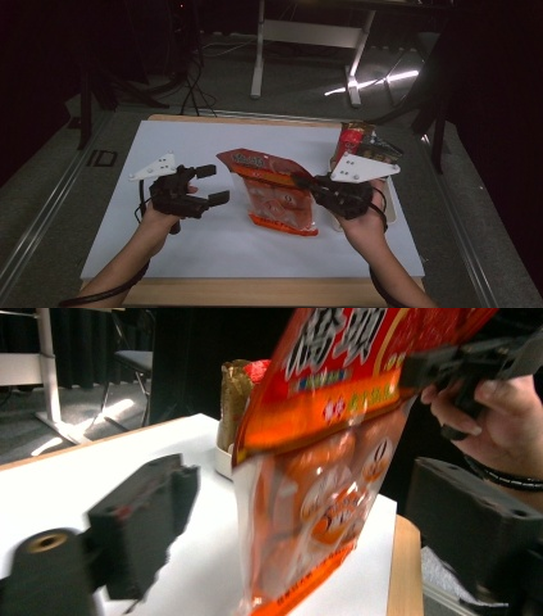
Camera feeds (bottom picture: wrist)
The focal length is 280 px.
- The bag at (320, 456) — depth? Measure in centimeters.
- 17.3 centimeters
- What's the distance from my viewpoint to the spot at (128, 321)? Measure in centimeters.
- 157.5 centimeters
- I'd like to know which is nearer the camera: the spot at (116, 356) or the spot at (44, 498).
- the spot at (44, 498)
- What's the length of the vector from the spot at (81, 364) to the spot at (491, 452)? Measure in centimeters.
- 255.1 centimeters
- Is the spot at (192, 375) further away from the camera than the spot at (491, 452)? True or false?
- true
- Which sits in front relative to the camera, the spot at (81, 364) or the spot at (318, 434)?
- the spot at (318, 434)
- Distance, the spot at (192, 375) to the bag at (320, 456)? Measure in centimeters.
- 143.0 centimeters
